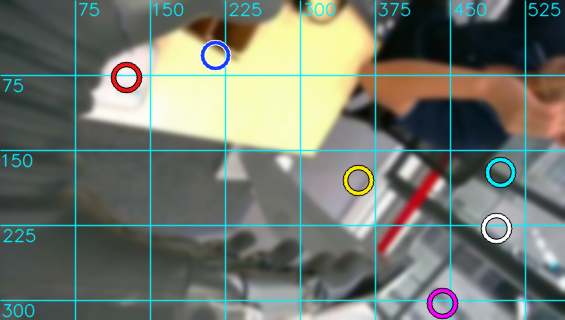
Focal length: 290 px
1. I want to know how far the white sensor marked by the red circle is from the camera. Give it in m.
0.32
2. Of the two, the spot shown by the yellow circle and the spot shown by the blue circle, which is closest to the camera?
spot shown by the blue circle
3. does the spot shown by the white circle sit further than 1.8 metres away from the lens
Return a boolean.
true
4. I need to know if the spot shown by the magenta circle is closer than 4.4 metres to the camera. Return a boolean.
true
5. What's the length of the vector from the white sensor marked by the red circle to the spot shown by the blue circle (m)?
0.13
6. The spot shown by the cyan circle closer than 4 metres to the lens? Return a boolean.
true
